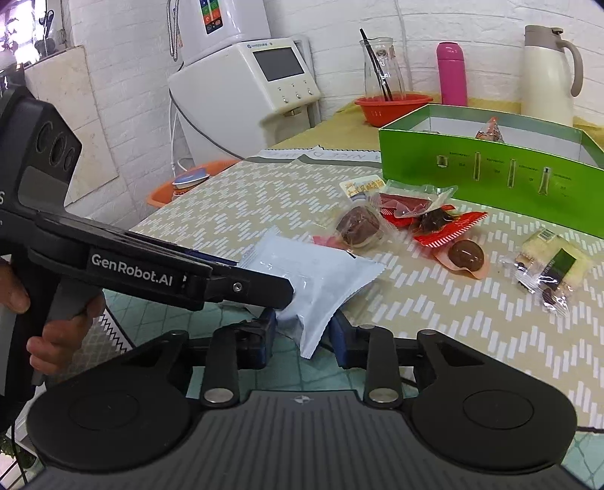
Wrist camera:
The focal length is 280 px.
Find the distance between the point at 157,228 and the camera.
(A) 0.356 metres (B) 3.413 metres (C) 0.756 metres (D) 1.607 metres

(A)

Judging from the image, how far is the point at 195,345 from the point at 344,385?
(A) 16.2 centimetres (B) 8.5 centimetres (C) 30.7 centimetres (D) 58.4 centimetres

(B)

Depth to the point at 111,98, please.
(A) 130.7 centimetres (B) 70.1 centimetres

(B)

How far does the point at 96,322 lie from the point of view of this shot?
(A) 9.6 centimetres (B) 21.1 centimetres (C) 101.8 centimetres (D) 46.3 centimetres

(B)

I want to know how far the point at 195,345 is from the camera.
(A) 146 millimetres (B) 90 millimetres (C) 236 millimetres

(B)

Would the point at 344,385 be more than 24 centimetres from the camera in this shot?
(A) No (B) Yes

(A)

